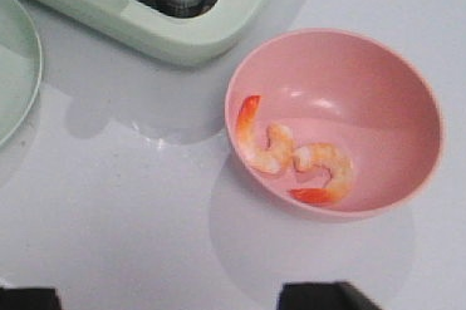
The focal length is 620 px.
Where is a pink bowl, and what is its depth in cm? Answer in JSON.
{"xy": [332, 84], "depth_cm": 42.8}
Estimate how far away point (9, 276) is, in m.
0.391
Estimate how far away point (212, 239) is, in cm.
40.7
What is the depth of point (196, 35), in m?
0.402
